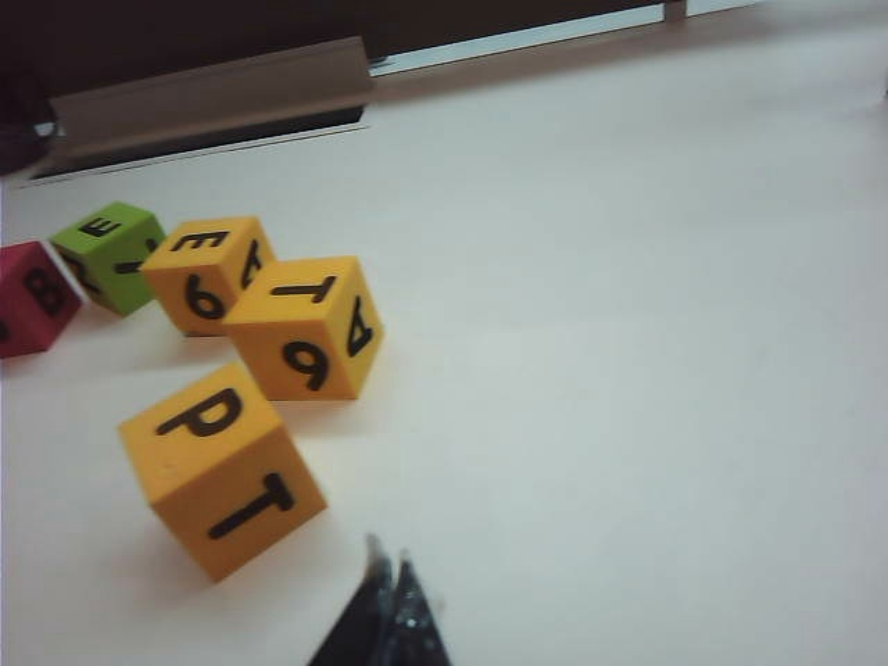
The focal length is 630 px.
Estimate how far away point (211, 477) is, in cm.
21.8
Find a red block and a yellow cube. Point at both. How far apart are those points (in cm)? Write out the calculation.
Red block: pixel (38, 301), depth ≈ 39.4 cm
Yellow cube: pixel (224, 475), depth ≈ 22.0 cm
Offset across the image ≈ 19.0 cm
Depth offset = 39.4 - 22.0 = 17.4 cm
Total distance = √(offset across the image² + depth offset²) = √(19.0² + 17.4²) = 25.8 cm
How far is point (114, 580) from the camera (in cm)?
25.0
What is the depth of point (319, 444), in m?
0.285
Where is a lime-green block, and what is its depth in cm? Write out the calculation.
Position in the image: (106, 246)
Edge pixels: (93, 214), (151, 299)
Apparent size = √((151 - 93)² + (299 - 214)²) = 103 px
Physical size ≈ 6.6 cm
Depth = focal length · physical size / apparent size = 630 · 6.6 / 103 = 40.4 cm
